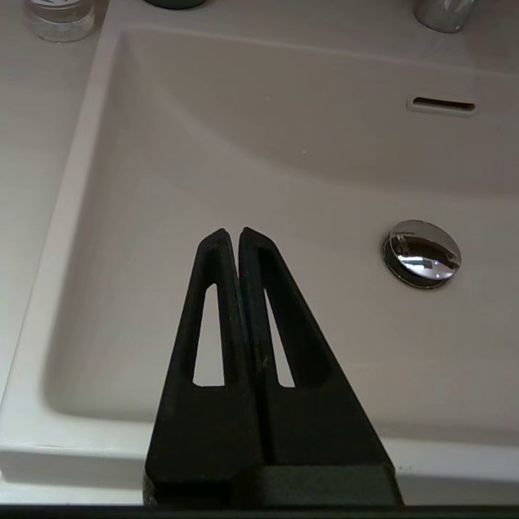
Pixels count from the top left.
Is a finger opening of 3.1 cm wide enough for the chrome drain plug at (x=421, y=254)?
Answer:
no
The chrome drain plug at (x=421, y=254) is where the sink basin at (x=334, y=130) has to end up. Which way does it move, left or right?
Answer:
right
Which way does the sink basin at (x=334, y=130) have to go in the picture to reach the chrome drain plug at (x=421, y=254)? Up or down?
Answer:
down
